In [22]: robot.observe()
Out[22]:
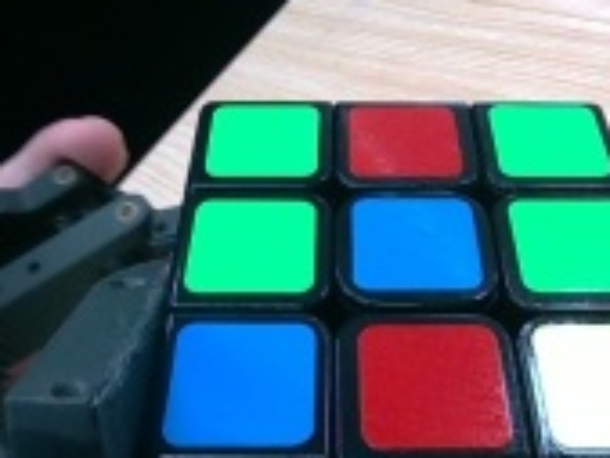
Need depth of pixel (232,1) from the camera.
About 111.0 cm.
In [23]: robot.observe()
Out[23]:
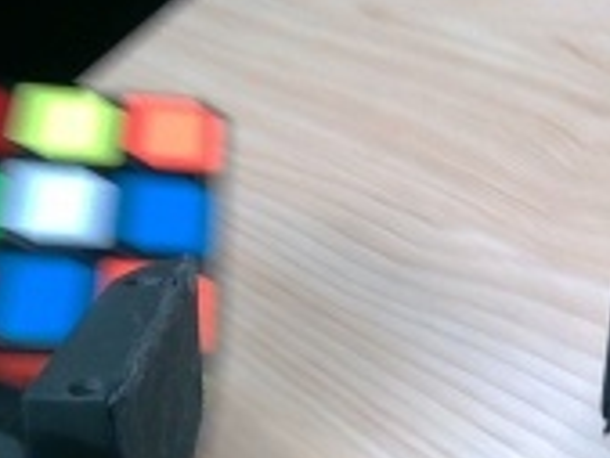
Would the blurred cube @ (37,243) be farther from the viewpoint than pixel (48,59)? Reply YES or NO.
NO.
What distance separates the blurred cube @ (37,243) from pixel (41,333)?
About 1.6 cm.
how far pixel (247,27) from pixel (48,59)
About 50.2 cm.
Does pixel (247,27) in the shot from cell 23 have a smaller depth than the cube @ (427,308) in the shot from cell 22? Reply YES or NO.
NO.
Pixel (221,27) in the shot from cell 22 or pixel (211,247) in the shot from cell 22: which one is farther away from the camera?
Pixel (221,27) in the shot from cell 22.
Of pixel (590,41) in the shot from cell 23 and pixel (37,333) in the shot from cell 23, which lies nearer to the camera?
Pixel (37,333) in the shot from cell 23.
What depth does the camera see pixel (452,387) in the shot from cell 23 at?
About 22.3 cm.
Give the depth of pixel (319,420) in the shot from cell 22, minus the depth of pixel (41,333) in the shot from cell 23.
-4.5 cm.
